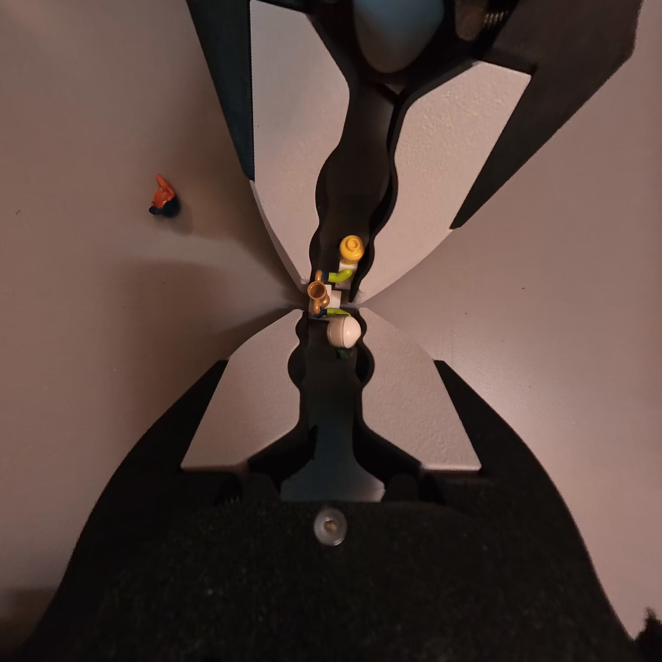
What is the distance between the camera and the spot at x=660, y=394? Report lengths in inches. Answer in a sentence.
=> The distance between the lens and the spot at x=660, y=394 is 5.7 inches.
Quick one: depth of the spot at x=602, y=449? Report lengths in inches. Answer in a sentence.
=> The z-distance from the camera to the spot at x=602, y=449 is 5.6 inches.
Find the real distance, not the image one, between the spot at x=147, y=176 and the spot at x=602, y=449. Report lengths in inches. Answer in a sentence.
=> The spot at x=147, y=176 and the spot at x=602, y=449 are 11.1 inches apart.
How far into the scene is the spot at x=282, y=154, counting from the camera? Report lengths in inches. Answer in a sentence.
=> The photo places the spot at x=282, y=154 at a depth of 3.4 inches.
Tell me the distance from the viewpoint to the spot at x=147, y=176. Report lengths in inches. Answer in a sentence.
=> The camera sees the spot at x=147, y=176 at a depth of 6.1 inches.
Which is nearer to us in this shot, the spot at x=253, y=182 or the spot at x=235, y=235? Answer in a sentence.
=> Comparing the spot at x=253, y=182 with the spot at x=235, y=235, the nearer to the camera is the spot at x=253, y=182.
I'd like to know the distance between the spot at x=282, y=154 and the spot at x=251, y=156. Report lengths in inches. Answer in a sentence.
=> Going straight from the spot at x=282, y=154 to the spot at x=251, y=156 covers 0.4 inches.
